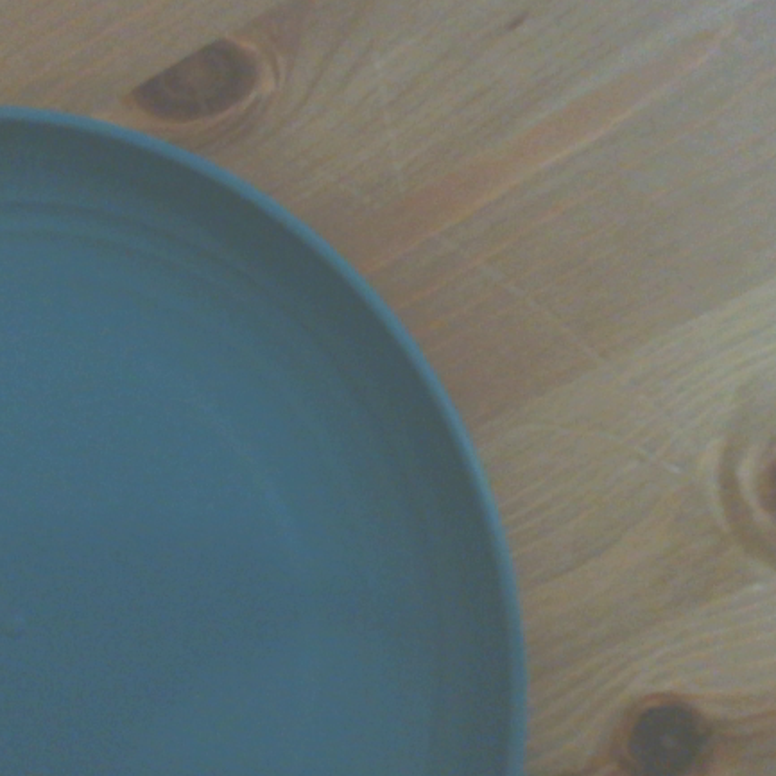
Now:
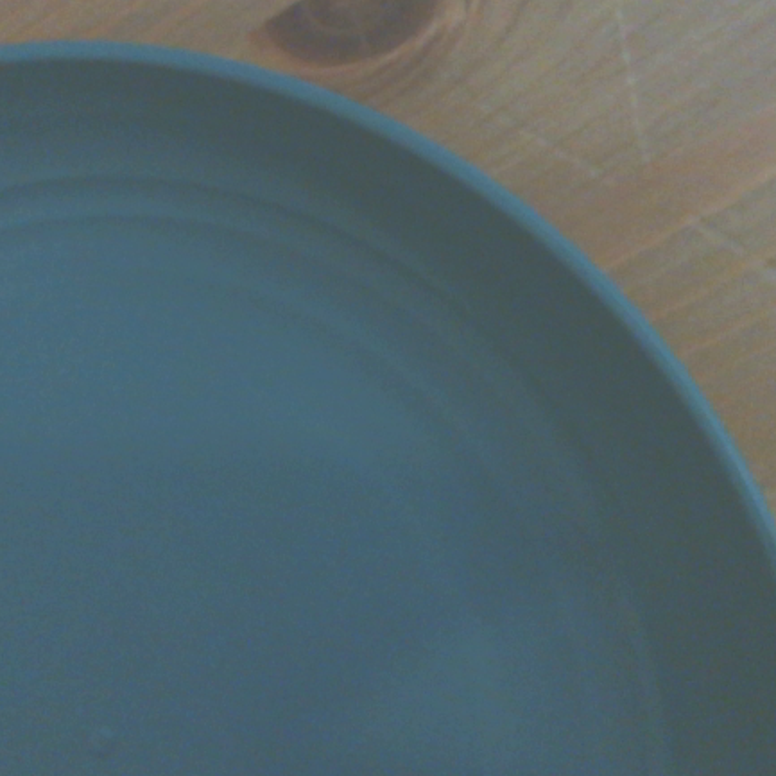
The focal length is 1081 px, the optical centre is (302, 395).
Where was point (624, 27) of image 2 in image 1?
[386, 97]
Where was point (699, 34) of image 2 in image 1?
[436, 102]
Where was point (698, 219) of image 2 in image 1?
[439, 231]
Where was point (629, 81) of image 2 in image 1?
[390, 134]
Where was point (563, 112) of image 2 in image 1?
[346, 156]
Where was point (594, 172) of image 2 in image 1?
[367, 199]
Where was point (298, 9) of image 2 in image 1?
[156, 81]
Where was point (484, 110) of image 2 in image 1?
[291, 154]
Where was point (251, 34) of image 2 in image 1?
[122, 99]
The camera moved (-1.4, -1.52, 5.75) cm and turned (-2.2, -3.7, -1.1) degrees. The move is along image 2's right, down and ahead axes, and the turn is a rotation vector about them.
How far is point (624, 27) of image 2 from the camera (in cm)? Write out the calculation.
Same point in image 1: (386, 97)
Lens distortion: small
Corrected for the turn = (386, 97) rotated by (2.2, 3.7, 1.1) degrees = (464, 52)
Parallax in x = 464 - 624 = -160 px
Pixels from centre = 464 - 302 = 162 px
Depth = (focal length · move right - pixels from centre · move ahead) / parallax = (1081 · (-1.4) - 162 · 5.75) / (-160) = (-1513.4 - 931.5) / (-160) = -2444.9 / (-160) = 15.3 cm
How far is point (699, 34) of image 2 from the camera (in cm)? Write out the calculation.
Same point in image 1: (436, 102)
Lens distortion: small
Corrected for the turn = (436, 102) rotated by (2.2, 3.7, 1.1) degrees = (516, 57)
Parallax in x = 516 - 699 = -183 px
Pixels from centre = 516 - 302 = 214 px
Depth = (focal length · move right - pixels from centre · move ahead) / parallax = (1081 · (-1.4) - 214 · 5.75) / (-183) = (-1513.4 - 1230.5) / (-183) = -2743.9 / (-183) = 15.0 cm
